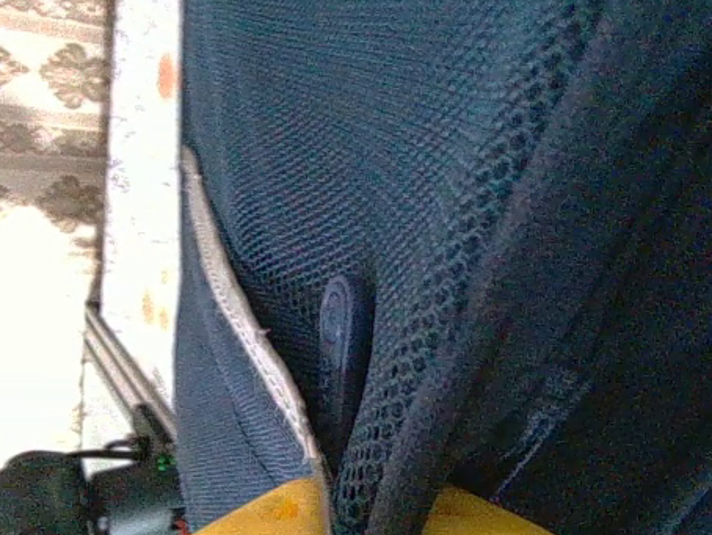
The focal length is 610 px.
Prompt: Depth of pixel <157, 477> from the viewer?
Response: 48.3 centimeters.

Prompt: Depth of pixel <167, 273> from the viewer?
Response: 51.6 centimeters.

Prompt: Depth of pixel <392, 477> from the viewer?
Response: 6.7 centimeters.

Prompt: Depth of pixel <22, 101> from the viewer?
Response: 63.5 centimeters.

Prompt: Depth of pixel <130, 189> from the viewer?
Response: 58.1 centimeters.

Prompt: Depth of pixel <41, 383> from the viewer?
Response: 73.9 centimeters.

